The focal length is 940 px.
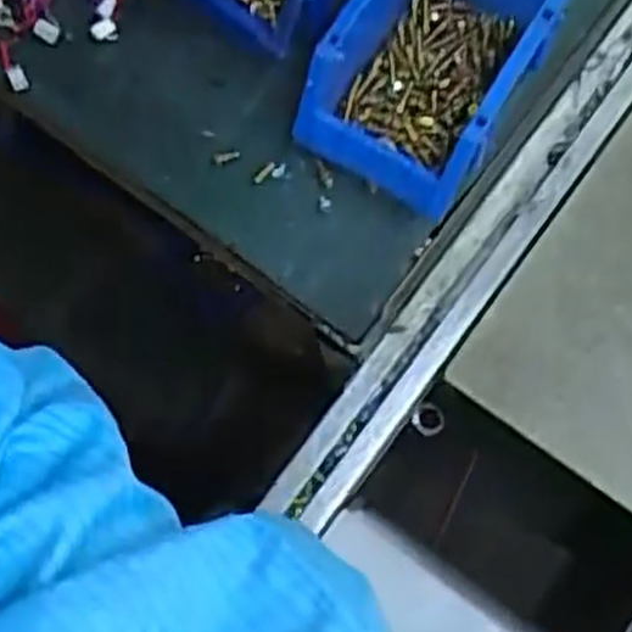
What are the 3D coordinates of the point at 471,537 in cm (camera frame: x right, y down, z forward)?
(19.4, 27.6, 115.3)

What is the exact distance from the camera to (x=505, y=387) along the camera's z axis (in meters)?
0.59

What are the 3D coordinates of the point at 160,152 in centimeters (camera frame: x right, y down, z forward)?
(-10.1, -10.6, 62.4)

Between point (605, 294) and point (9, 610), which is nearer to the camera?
point (9, 610)

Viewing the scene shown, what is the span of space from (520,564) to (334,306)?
2.271 feet

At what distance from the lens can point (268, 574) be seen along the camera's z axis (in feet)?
0.90

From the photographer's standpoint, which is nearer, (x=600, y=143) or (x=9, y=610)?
(x=9, y=610)

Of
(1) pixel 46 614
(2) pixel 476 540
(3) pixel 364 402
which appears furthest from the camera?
(2) pixel 476 540

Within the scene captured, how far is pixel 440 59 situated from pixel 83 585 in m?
0.46

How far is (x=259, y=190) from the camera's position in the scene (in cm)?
61.8

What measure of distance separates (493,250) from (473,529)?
0.61 metres

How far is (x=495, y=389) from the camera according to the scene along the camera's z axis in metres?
0.59

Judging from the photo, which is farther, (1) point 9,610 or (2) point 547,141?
(2) point 547,141

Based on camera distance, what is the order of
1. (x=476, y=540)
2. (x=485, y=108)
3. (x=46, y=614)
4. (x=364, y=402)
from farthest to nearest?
(x=476, y=540) > (x=364, y=402) > (x=485, y=108) > (x=46, y=614)

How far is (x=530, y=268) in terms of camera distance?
615mm

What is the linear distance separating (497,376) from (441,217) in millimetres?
108

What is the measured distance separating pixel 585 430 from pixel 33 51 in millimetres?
437

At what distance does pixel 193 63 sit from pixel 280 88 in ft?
0.21

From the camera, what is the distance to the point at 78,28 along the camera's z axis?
24.95 inches

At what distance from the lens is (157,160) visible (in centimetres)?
62.4

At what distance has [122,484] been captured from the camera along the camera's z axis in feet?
0.91

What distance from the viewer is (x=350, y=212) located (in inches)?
23.97

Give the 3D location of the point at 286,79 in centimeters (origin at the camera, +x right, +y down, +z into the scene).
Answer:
(-1.8, -14.9, 60.0)
